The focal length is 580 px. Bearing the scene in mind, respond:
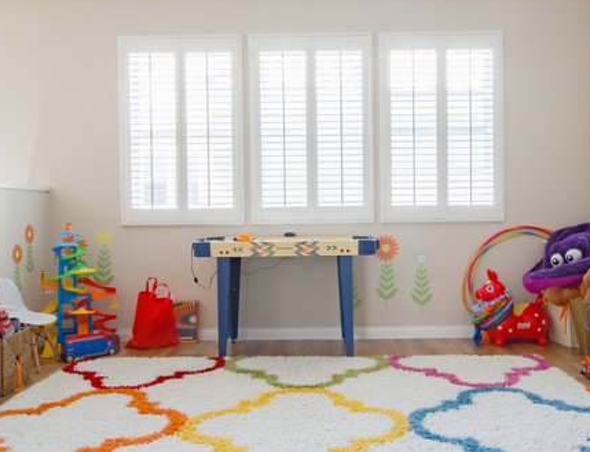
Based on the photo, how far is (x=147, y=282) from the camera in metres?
4.26

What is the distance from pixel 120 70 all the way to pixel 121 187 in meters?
0.88

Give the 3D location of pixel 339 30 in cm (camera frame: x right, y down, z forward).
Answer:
(33, -145, 424)

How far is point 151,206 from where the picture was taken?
436cm

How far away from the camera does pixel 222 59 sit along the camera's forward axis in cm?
428

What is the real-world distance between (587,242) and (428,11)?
2003mm

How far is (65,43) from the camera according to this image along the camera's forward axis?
14.4ft

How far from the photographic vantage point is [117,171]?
4.37 meters

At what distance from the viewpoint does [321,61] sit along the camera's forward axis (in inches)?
167

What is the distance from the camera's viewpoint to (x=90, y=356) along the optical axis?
3.86 m

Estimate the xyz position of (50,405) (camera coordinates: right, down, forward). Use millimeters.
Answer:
(-1197, 881, 2904)

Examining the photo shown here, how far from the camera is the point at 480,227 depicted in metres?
4.23

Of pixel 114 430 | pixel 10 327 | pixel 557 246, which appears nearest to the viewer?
pixel 114 430

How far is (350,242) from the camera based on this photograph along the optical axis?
11.8ft

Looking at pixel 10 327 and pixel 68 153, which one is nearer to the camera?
pixel 10 327

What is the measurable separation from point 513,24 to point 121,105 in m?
2.98

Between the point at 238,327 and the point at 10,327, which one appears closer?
the point at 10,327

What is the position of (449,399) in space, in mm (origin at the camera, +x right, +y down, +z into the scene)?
(760, 850, 2832)

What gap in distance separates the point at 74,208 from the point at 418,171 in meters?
2.59

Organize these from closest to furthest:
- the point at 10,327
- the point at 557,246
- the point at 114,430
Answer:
the point at 114,430 → the point at 10,327 → the point at 557,246

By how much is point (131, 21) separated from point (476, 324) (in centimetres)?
337

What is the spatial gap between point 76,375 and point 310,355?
141cm
